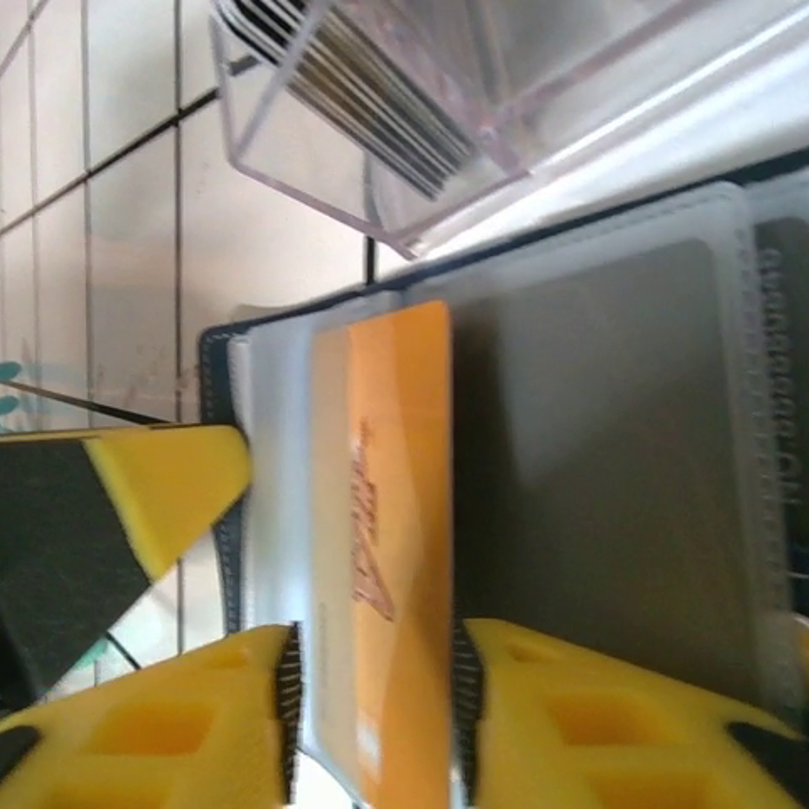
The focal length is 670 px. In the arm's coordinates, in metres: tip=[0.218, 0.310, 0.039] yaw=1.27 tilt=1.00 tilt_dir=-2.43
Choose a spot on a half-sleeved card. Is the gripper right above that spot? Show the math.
Half-sleeved card: pixel (383, 506)
Spot straight below the gripper: (422, 644)
Error right in the image ≈ -0.009 m
Error up in the image ≈ 0.019 m
Image right, in the arm's axes = (cos(yaw), sin(yaw)) = (cos(1.27), sin(1.27)) = (0.296, 0.955)
Image up, in the arm's axes = (-sin(yaw), cos(yaw)) = (-0.955, 0.296)
Move = error right · image right + error up · image up = -0.009 · (0.296, 0.955) + 0.019 · (-0.955, 0.296) = (-0.021, -0.003) m
New position = tip + move = (0.218, 0.310) + (-0.021, -0.003) = (0.197, 0.307) m
Length of the move = √((-0.021)² + (-0.003)²) = 0.021 m
Lined up (within 0.02 m)? 0.021 ≥ 0.02, so no
